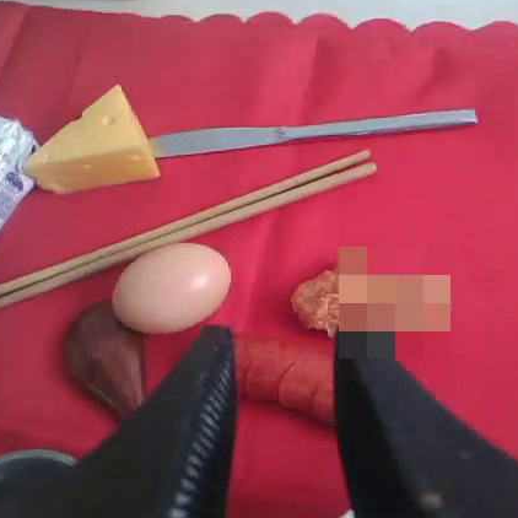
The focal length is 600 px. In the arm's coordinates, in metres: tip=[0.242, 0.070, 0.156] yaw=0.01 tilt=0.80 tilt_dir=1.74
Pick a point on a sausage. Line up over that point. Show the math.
Sausage: pixel (296, 373)
Going straight down, the gripper lands at: (332, 432)
Offset right in the image: about -0.013 m
Offset up in the image: about 0.022 m
Image right, in the arm's axes = (cos(yaw), sin(yaw)) = (cos(0.01), sin(0.01)) = (1.000, 0.010)
Image up, in the arm's axes = (-sin(yaw), cos(yaw)) = (-0.010, 1.000)
Move = offset right * image right + offset up * image up = -0.013 * (1.000, 0.010) + 0.022 * (-0.010, 1.000) = (-0.013, 0.022) m
Goal = tip + move = (0.242, 0.070) + (-0.013, 0.022) = (0.229, 0.092) m
Distance to move = sqrt((-0.013)^2 + 0.022^2) = 0.026 m
Lined up to begin with (within 0.02 m)? 0.026 >= 0.02, so no
